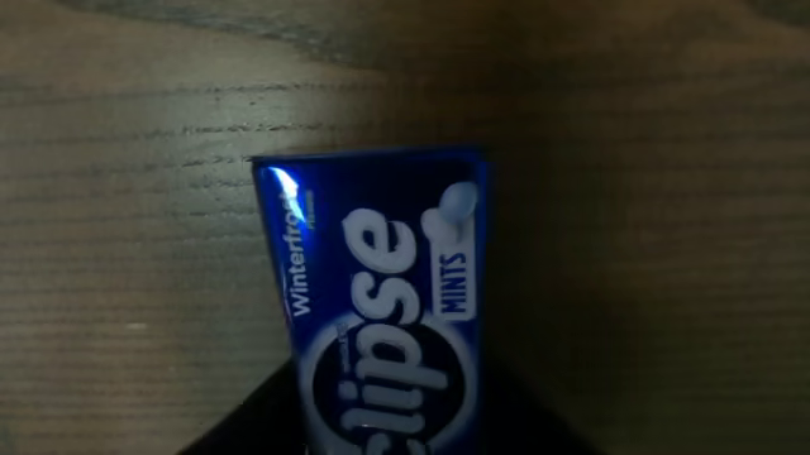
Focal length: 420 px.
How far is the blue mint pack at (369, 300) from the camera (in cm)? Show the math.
Actual size ≈ 3.2 cm
Opposite edges: (284, 300), (479, 300)
Apparent size = 479 - 284 = 195 px
Distance from the camera = focal length × actual size / apparent size = 420 × 3.2 / 195 = 6.9 cm
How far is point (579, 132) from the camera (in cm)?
8.4
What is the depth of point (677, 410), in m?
0.100
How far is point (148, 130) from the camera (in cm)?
8.3
